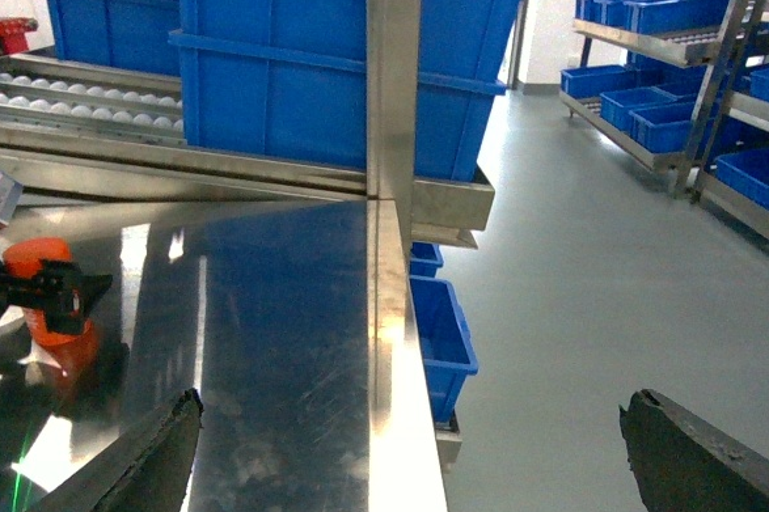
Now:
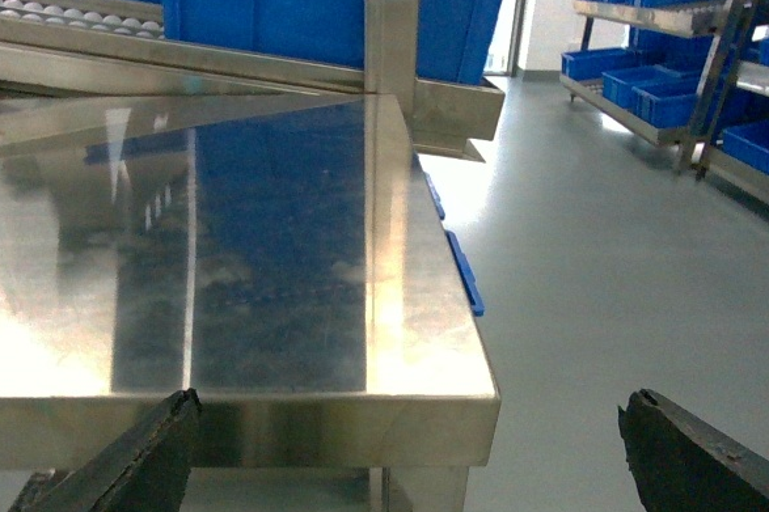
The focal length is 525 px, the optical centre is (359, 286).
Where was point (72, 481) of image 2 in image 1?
on the gripper
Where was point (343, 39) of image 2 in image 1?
[348, 140]
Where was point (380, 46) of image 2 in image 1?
[381, 157]
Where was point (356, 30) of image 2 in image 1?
[360, 133]
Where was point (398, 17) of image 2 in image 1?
[398, 134]
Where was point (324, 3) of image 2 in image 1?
[329, 109]
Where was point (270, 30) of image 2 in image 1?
[280, 132]
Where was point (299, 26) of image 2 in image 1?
[306, 129]
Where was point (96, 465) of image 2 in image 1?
on the gripper
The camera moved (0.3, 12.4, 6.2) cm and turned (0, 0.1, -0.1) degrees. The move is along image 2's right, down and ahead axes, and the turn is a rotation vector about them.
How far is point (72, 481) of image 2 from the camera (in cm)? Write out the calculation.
Match in image 1: it moves with the camera, so can't triangulate
Depth ≈ 7.5 cm
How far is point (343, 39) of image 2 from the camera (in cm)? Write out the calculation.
Match in image 1: (348, 140)
Lens distortion: small
Corrected for the turn = (348, 140) rotated by (0, -0.1, 0.1) degrees = (347, 140)
Disparity in y = 140 − 39 = 101 px
Pixels from centre = 140 − 286 = -146 px
Depth = (focal length × move down − pixels from centre × move ahead) / disparity = (525 × 12.4 − (-146) × 6.2) / 101 = (6510 − (-905.2)) / 101 = 7415.2 / 101 = 73.4 cm
